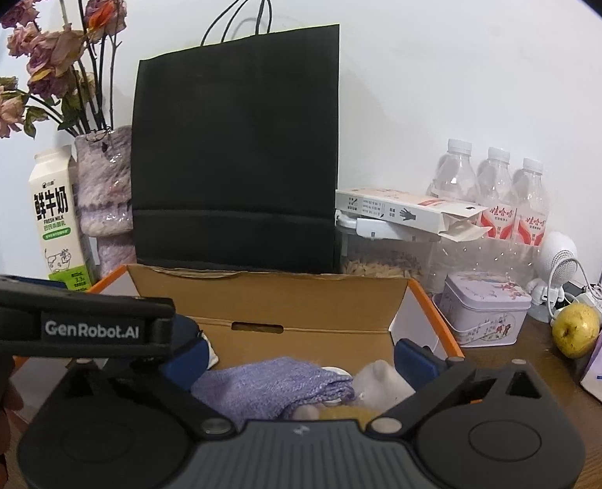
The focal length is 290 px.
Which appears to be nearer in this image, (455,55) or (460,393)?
(460,393)

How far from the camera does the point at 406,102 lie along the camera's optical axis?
0.341 meters

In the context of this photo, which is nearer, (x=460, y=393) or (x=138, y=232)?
(x=460, y=393)

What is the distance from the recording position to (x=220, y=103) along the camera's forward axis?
276 mm

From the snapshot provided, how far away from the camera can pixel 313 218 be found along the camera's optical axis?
291 millimetres

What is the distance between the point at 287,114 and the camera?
0.265 metres

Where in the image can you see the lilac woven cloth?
(278, 385)

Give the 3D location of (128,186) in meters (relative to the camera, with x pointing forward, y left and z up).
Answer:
(0.338, 0.231, 0.083)

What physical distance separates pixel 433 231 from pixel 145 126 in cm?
33.8

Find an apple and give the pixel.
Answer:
(575, 328)

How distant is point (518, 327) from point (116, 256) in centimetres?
54.8

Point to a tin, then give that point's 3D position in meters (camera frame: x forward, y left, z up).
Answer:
(485, 307), at (0.261, -0.199, -0.063)

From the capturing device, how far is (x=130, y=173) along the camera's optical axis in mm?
336

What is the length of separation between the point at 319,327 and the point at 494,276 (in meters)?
0.239

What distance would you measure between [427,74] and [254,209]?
0.298 meters

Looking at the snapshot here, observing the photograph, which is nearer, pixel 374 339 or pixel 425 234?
pixel 425 234

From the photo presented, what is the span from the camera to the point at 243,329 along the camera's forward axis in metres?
0.312

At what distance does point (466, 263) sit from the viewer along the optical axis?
337 mm

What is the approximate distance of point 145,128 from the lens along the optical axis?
0.295 meters

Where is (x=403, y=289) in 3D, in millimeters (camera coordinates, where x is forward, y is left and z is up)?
(289, -108, -46)
